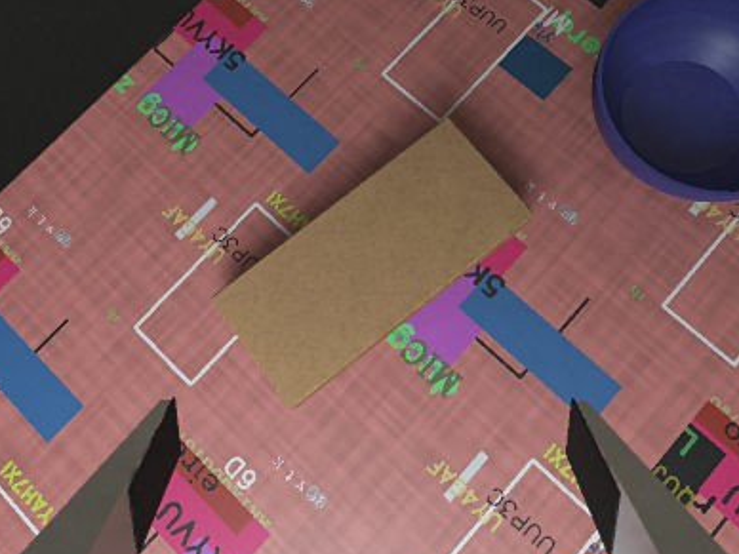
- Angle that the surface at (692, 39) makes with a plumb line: 48 deg
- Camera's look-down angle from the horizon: 81 deg
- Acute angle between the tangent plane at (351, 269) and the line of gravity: 90 deg
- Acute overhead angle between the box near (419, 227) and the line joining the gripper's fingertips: 38 deg
